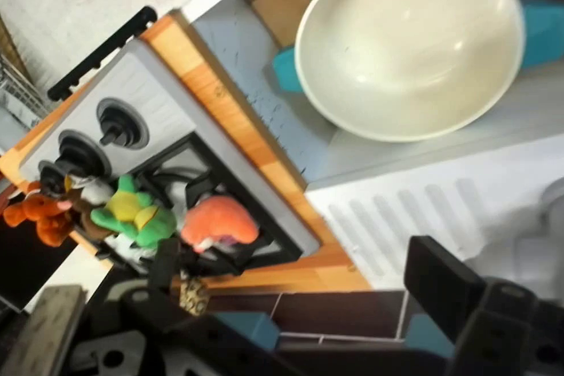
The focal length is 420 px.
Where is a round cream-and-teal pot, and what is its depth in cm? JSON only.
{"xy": [410, 69], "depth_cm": 30.5}
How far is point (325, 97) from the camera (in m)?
0.301
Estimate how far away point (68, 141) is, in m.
0.386
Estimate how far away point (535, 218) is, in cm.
25.3
